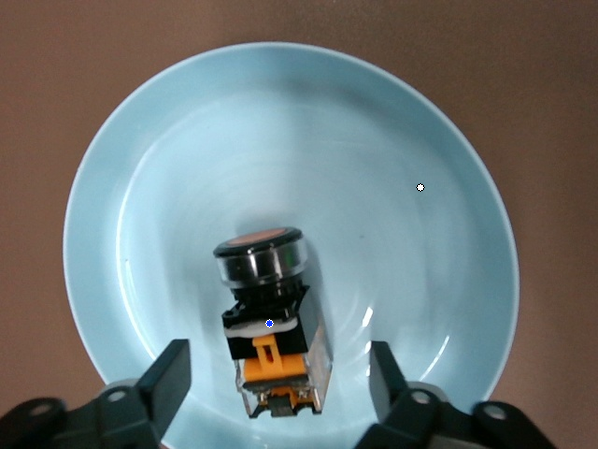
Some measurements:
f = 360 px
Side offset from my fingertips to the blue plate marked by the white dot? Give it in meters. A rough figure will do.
0.06 meters right or so.
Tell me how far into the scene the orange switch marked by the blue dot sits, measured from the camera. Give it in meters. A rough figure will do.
0.12 meters.
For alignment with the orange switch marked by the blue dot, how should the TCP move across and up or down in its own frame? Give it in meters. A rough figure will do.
It needs 0.00 meters left and 0.03 meters up.
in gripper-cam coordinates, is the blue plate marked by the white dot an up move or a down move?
I'd say up.
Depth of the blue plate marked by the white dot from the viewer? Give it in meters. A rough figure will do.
Looks like 0.14 meters.
